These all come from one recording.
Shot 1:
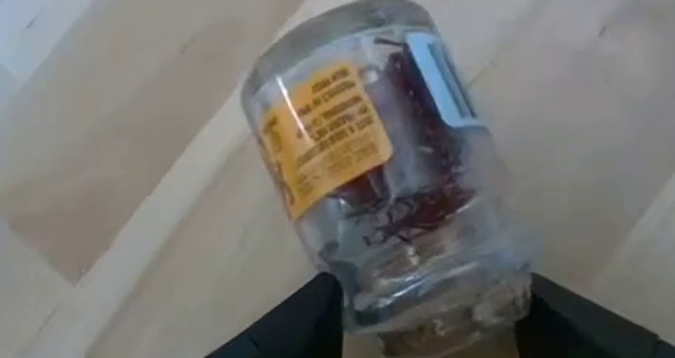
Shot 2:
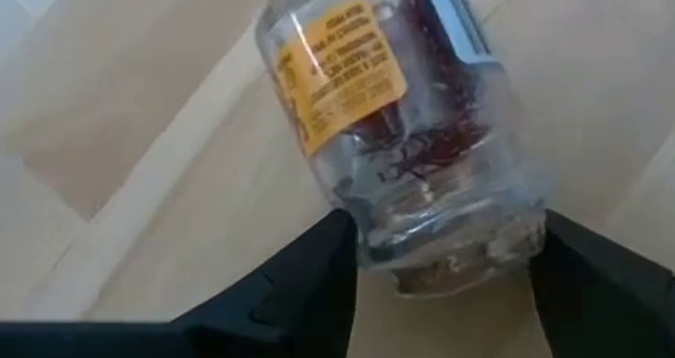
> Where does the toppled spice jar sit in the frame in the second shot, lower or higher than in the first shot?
higher
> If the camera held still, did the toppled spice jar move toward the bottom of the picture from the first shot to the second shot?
no
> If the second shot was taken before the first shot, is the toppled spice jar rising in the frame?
no
